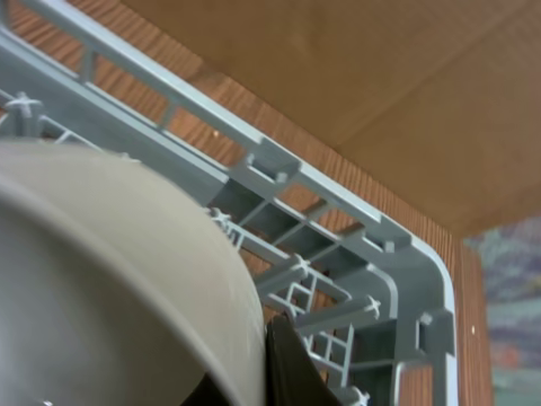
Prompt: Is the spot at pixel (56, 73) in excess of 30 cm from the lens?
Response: no

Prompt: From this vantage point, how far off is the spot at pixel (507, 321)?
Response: About 58.9 cm.

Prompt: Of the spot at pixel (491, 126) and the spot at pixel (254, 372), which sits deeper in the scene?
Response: The more distant is the spot at pixel (491, 126).

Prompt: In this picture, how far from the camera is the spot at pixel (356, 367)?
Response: 27.0 cm or so.

